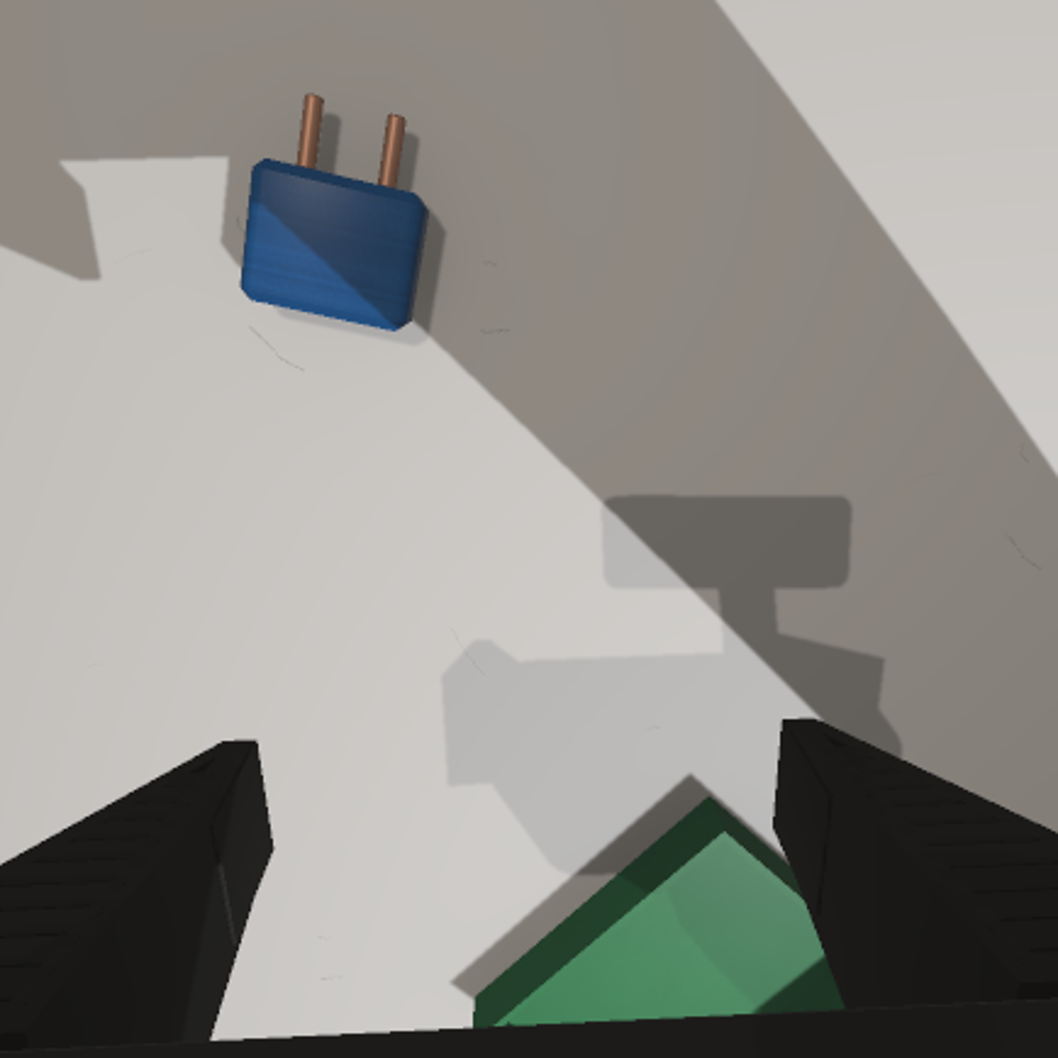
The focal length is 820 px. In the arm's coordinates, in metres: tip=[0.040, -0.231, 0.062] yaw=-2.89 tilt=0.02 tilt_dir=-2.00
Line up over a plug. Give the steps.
Plug: at (335, 235)
Where the gripper would land: (509, 530)
Gap right in the picture: about -0.038 m
Gap up in the picture: about 0.078 m
Picture right, in the arm's axes = (cos(yaw), sin(yaw)) = (cos(-2.89), sin(-2.89)) = (-0.969, -0.249)
Picture up, in the arm's axes = (-sin(yaw), cos(yaw)) = (0.249, -0.969)
Move = gap right * picture right + gap up * picture up = -0.038 * (-0.969, -0.249) + 0.078 * (0.249, -0.969) = (0.056, -0.066) m
New position = tip + move = (0.040, -0.231) + (0.056, -0.066) = (0.096, -0.297) m
Length of the move = sqrt(0.056^2 + (-0.066)^2) = 0.087 m
Lined up before the move (within 0.02 m)? 0.087 >= 0.02, so no
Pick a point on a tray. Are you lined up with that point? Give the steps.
Tray: at (676, 939)
Where the gripper would land: (509, 530)
Gap right in the picture: about 0.052 m
Gap up in the picture: about -0.146 m
Picture right, in the arm's axes = (cos(yaw), sin(yaw)) = (cos(-2.89), sin(-2.89)) = (-0.969, -0.249)
Picture up, in the arm's axes = (-sin(yaw), cos(yaw)) = (0.249, -0.969)
Move = gap right * picture right + gap up * picture up = 0.052 * (-0.969, -0.249) + (-0.146) * (0.249, -0.969) = (-0.087, 0.129) m
New position = tip + move = (0.040, -0.231) + (-0.087, 0.129) = (-0.047, -0.102) m
Length of the move = sqrt((-0.087)^2 + 0.129^2) = 0.156 m
Lined up (within 0.02 m)? 0.156 >= 0.02, so no
